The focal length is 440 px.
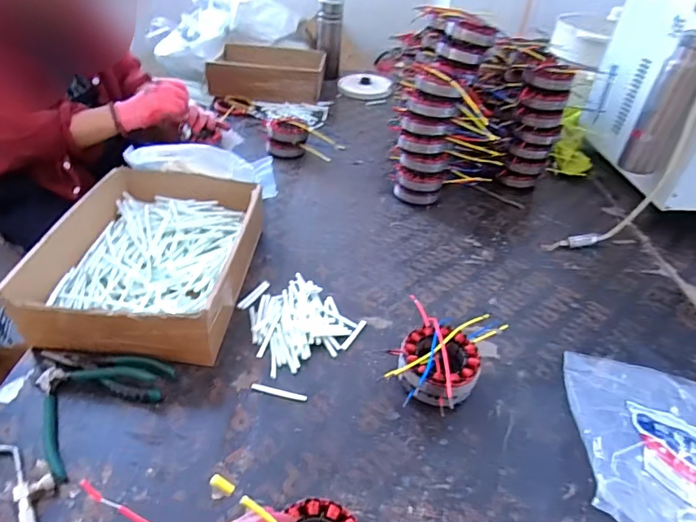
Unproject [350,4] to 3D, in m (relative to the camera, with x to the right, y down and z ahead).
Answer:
(0.005, -0.998, 1.800)

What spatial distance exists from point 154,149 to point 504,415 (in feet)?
2.06

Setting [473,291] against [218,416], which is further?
[473,291]

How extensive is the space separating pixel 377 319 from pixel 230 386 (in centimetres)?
21.9

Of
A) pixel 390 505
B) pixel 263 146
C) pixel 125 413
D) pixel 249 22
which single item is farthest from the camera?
pixel 249 22

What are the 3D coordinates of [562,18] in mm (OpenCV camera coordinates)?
(540, -611, 1195)

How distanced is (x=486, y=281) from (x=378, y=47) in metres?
1.44

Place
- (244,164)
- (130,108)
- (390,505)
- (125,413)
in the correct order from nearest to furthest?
(390,505)
(125,413)
(244,164)
(130,108)

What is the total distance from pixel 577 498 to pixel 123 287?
585 millimetres

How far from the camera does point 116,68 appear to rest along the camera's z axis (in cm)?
103.7

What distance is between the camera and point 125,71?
3.450 feet

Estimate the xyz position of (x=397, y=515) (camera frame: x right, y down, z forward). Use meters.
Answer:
(0.046, 0.242, 0.407)

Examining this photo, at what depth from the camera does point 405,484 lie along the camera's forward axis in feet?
1.42

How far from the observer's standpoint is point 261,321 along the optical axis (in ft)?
1.90

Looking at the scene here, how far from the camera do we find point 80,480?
40.3 centimetres

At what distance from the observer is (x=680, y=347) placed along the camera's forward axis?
61.1 centimetres

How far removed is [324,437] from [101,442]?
232mm

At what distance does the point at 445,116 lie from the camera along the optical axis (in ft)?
2.60

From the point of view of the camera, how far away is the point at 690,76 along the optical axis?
716 mm

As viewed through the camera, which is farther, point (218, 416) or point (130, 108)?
point (130, 108)

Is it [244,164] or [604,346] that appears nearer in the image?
[604,346]

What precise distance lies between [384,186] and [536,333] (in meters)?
0.43

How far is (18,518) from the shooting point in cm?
36.3
